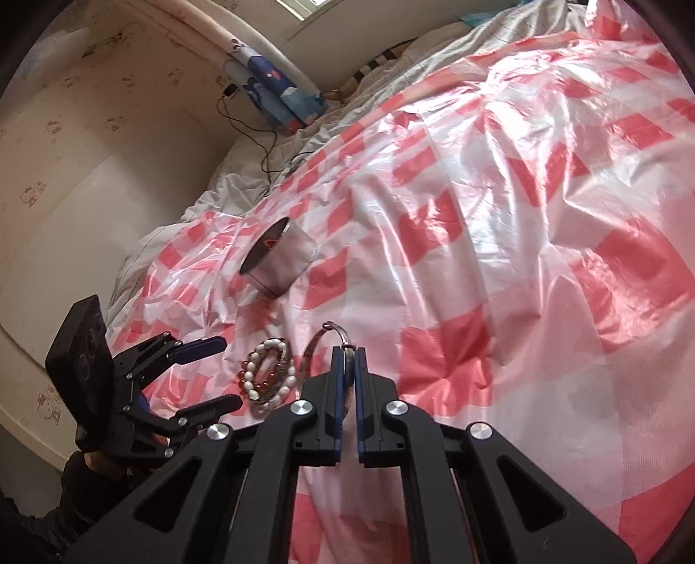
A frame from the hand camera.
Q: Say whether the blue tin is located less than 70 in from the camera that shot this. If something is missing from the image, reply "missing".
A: missing
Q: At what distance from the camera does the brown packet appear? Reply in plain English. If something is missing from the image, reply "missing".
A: missing
